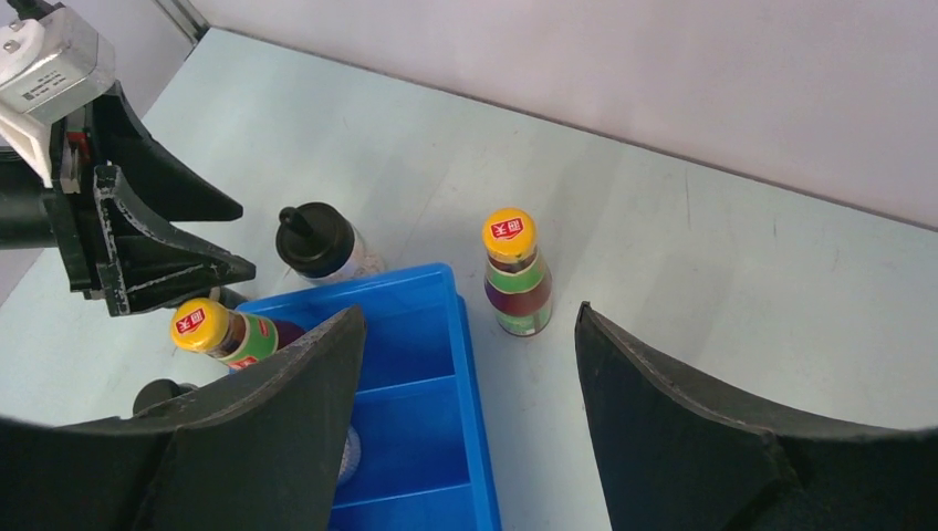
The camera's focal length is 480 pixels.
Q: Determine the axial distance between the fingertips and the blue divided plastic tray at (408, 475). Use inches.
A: 1.5
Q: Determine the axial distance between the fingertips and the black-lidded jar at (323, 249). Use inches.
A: 7.0
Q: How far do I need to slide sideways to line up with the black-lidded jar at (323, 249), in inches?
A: left: 4.8
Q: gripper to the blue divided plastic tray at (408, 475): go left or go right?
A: left
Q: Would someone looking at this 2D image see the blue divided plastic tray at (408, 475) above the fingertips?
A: no
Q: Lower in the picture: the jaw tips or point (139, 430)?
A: point (139, 430)
